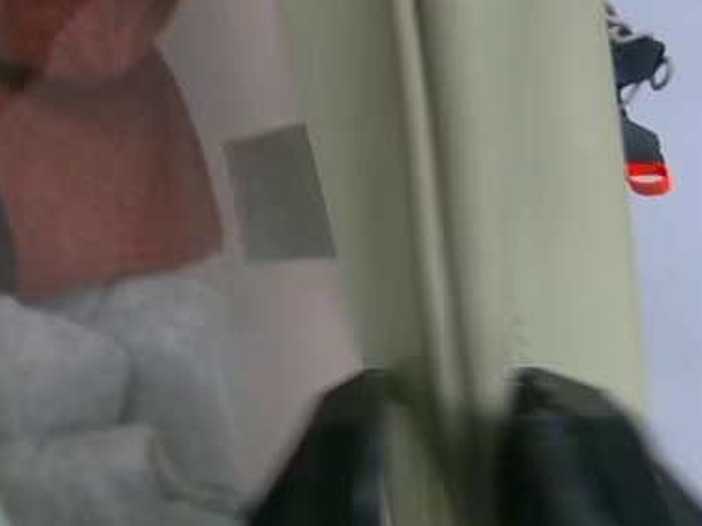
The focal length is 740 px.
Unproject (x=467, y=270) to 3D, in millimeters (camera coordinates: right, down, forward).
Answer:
(13, 1, 80)

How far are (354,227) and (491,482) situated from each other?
0.03 metres

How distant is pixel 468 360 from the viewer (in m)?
0.08

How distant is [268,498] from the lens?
0.07m

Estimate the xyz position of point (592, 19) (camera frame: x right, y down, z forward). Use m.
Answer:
(0.043, -0.044, 0.135)

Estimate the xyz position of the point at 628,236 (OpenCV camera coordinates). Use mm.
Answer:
(54, -5, 144)

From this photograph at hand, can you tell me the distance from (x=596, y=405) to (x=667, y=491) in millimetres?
11

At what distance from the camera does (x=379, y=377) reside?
0.267 ft

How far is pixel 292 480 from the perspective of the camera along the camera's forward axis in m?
0.07

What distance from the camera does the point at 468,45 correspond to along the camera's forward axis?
77 mm

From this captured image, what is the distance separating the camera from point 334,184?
0.09 meters

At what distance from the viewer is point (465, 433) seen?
0.08 metres

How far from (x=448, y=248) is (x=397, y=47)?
0.84 inches

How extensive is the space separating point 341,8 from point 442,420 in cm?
4.7

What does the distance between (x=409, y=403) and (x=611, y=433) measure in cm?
2.4

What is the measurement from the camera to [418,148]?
78mm

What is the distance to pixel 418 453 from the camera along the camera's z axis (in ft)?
0.28
